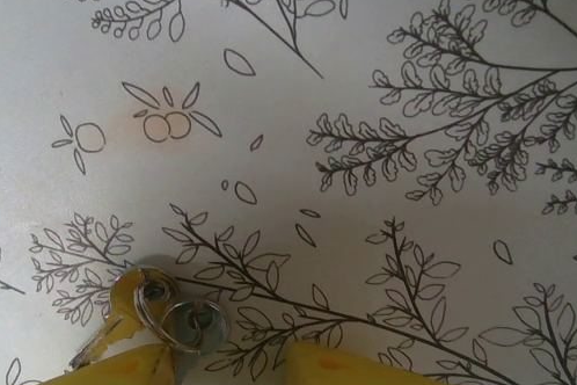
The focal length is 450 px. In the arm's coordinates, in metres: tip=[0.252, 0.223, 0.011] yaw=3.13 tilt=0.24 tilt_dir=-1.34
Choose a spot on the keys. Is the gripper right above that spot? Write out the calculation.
Keys: at (158, 311)
Where the gripper would land: (228, 360)
Gap right in the picture ≈ -0.013 m
Gap up in the picture ≈ 0.012 m
Picture right, in the arm's axes = (cos(yaw), sin(yaw)) = (cos(3.13), sin(3.13)) = (-1.000, 0.012)
Picture up, in the arm's axes = (-sin(yaw), cos(yaw)) = (-0.012, -1.000)
Move = gap right * picture right + gap up * picture up = -0.013 * (-1.000, 0.012) + 0.012 * (-0.012, -1.000) = (0.013, -0.012) m
Goal = tip + move = (0.252, 0.223) + (0.013, -0.012) = (0.265, 0.211) m
Distance to move = sqrt(0.013^2 + (-0.012)^2) = 0.018 m
Lined up (within 0.02 m)? 0.018 < 0.02, so yes
